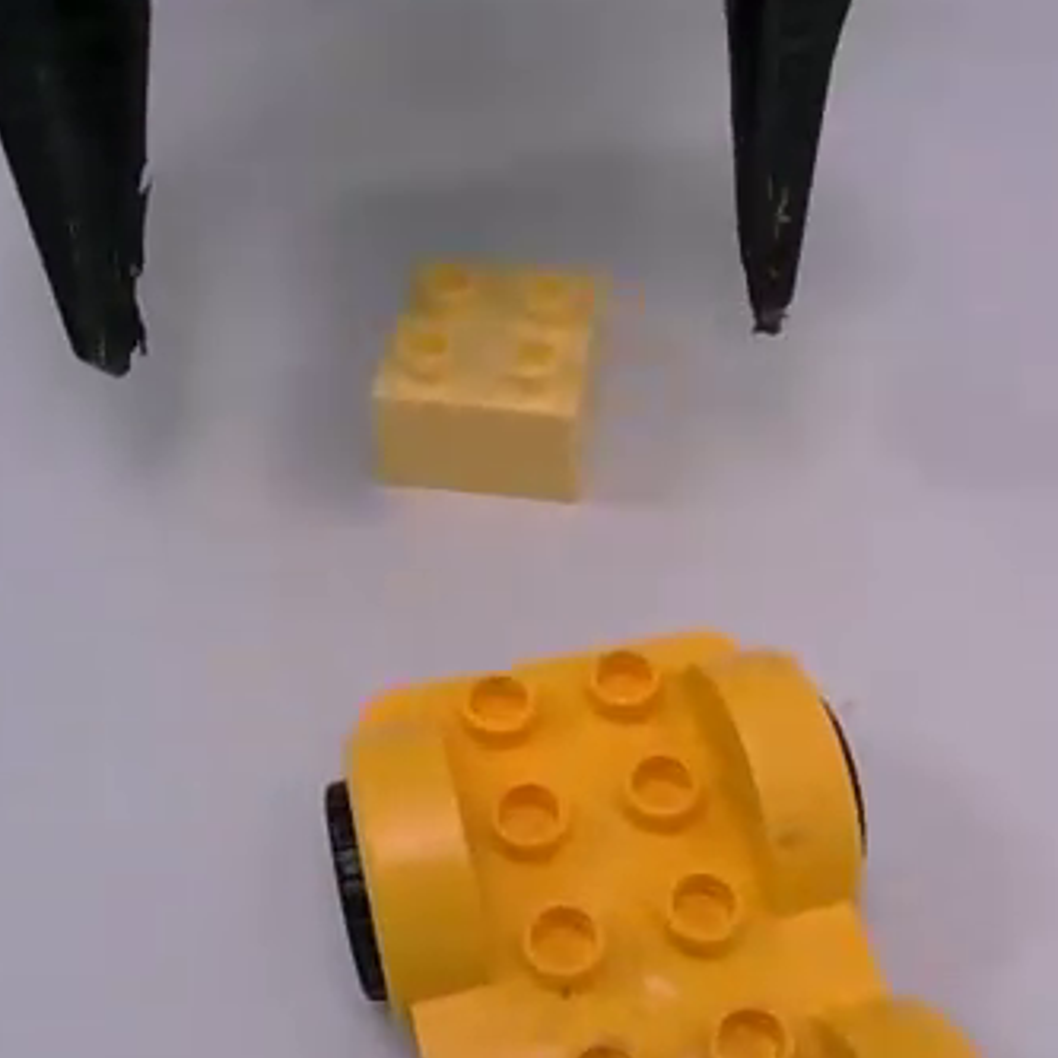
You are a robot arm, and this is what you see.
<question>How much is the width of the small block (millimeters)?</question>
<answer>Edge to edge, the small block spans 33 mm.</answer>
